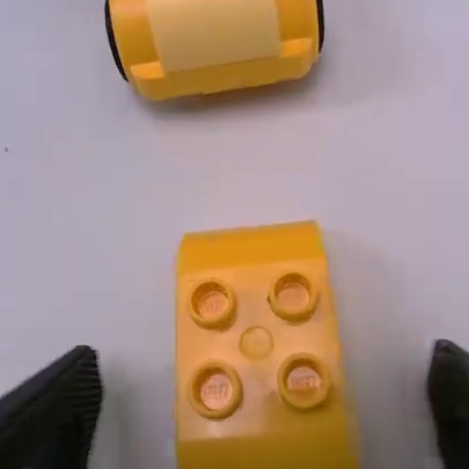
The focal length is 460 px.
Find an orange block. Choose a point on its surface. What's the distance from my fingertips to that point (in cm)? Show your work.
Where the fingertips would meet: pixel (263, 369), depth: about 9.5 cm
Orange block: pixel (256, 343), depth: about 8.7 cm
Forward = object depth - fingertip depth = 8.7 - 9.5 = -0.8 cm
Right of the fingertips: about -0.1 cm
Down from the fingertips: about -0.8 cm
Straight-line distance = sqrt(forward^2 + right^2 + down^2) = sqrt((-0.8)^2 + (-0.1)^2 + (-0.8)^2) = 1.1 cm
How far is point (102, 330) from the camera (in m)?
0.112
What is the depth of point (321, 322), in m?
0.087
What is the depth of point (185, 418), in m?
0.082
